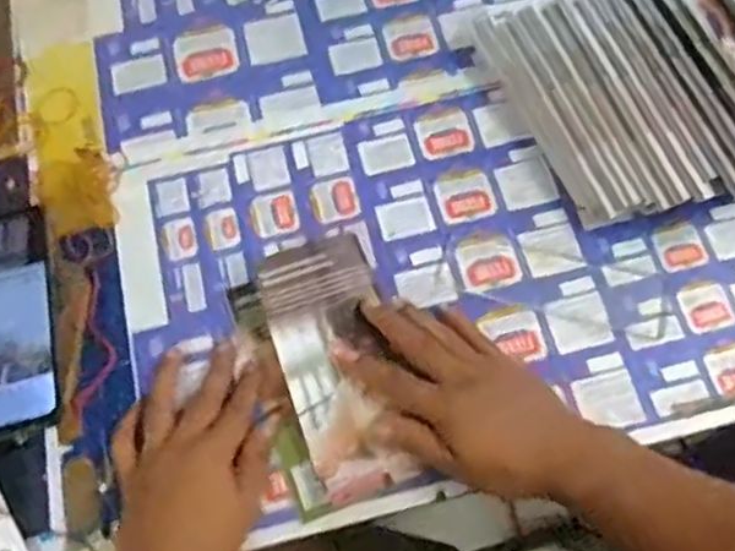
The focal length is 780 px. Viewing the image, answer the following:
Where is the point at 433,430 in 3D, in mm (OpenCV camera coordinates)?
(42, 100, 511)

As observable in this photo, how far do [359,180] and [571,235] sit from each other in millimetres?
171

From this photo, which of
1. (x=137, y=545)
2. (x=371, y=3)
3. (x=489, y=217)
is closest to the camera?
(x=137, y=545)

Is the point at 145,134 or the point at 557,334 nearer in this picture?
the point at 557,334

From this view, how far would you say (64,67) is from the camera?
0.664m

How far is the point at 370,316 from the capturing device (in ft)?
1.804

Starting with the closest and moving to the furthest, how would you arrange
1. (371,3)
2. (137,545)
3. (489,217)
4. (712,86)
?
(137,545)
(712,86)
(489,217)
(371,3)

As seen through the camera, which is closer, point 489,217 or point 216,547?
point 216,547

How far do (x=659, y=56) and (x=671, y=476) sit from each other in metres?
0.292

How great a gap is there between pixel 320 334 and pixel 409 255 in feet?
0.322

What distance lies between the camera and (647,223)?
1.975 ft

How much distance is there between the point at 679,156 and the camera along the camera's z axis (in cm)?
55.0

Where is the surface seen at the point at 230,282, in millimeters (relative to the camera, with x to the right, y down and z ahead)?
(-104, 5, 596)

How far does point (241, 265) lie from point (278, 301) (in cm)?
6.4

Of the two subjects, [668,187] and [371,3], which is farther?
[371,3]

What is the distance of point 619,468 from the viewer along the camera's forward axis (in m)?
0.473

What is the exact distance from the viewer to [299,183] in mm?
623

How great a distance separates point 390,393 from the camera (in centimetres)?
52.3

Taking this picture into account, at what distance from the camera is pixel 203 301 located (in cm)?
59.0

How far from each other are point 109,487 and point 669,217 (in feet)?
1.498

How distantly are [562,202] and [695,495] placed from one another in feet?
0.787

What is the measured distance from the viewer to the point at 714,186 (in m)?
0.544

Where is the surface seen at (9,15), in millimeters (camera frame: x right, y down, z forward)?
(-326, -237, 698)
